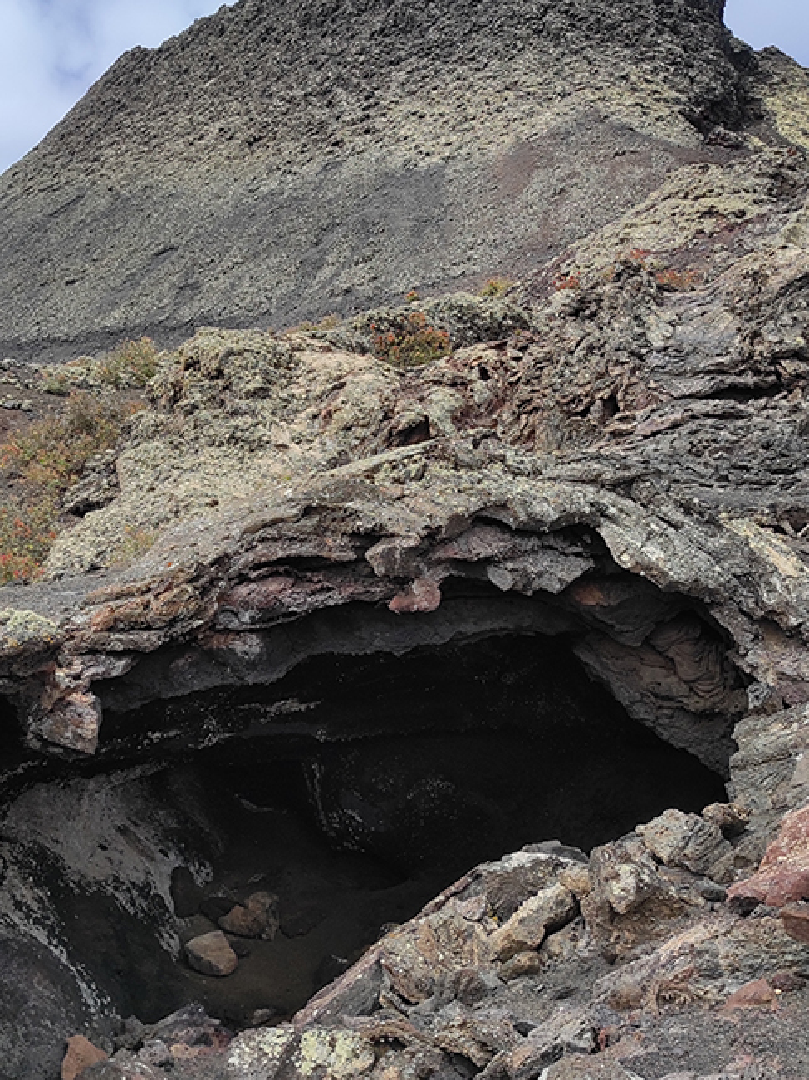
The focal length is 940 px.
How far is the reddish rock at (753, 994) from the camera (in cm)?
359.0
